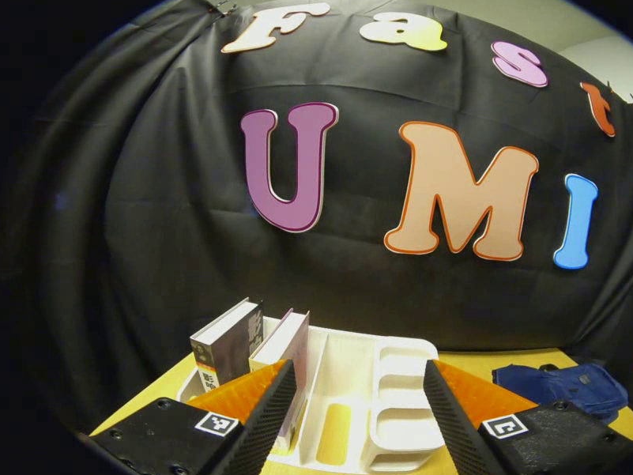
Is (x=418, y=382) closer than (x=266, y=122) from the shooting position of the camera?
Yes

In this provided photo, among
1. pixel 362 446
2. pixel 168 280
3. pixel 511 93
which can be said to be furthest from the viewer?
pixel 168 280

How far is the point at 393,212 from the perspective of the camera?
18.89 inches

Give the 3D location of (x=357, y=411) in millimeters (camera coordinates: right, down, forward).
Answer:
(58, 358, 355)

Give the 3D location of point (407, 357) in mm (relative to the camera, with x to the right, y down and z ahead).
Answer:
(132, 207, 325)

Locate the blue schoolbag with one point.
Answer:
(565, 387)

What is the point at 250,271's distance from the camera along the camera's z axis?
0.601m

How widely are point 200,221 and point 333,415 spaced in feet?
1.825

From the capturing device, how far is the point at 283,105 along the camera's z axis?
0.482m

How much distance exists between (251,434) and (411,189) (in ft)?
1.567

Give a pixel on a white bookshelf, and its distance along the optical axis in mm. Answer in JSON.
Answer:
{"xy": [363, 409], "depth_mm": 357}

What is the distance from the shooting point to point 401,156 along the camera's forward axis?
1.467 ft

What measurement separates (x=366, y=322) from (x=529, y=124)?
678mm

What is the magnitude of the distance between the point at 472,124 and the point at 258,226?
0.529 m

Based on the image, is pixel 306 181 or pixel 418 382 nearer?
pixel 418 382

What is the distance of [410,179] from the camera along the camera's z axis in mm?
446

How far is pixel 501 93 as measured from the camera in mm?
374

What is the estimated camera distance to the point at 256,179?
0.532 metres

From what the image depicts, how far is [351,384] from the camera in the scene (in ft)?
1.253
